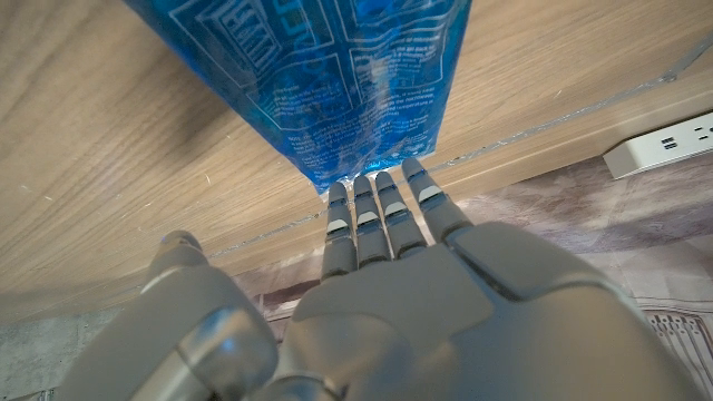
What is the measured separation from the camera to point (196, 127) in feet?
0.458

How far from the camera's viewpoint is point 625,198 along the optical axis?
0.425m

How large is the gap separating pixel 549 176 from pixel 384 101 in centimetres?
49.5

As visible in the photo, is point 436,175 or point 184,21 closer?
point 184,21

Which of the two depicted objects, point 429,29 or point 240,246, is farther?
point 240,246

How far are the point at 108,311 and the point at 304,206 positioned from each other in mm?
940

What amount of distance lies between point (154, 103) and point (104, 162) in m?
0.065

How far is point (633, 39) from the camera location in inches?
6.24

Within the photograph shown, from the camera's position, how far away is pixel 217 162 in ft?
0.578

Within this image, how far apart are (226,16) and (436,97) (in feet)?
0.361

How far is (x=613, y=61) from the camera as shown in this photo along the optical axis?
177mm

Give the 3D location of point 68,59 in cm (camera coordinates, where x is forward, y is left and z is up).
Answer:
(9.3, 10.5, 5.0)

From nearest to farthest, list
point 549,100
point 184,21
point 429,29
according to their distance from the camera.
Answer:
point 184,21, point 429,29, point 549,100

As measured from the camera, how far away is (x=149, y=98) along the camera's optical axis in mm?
116

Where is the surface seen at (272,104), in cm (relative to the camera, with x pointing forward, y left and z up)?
(12.2, 3.8, 4.6)

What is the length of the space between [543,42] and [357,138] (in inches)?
4.60

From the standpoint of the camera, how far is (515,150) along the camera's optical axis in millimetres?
311

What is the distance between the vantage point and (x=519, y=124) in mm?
236

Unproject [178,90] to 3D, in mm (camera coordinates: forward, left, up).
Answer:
(115, 80, 49)

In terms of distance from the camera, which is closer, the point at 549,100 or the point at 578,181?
the point at 549,100

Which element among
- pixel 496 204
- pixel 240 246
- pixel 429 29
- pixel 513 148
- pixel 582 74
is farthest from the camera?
pixel 496 204

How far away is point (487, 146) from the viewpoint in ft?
0.893

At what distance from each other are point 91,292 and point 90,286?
0.239ft
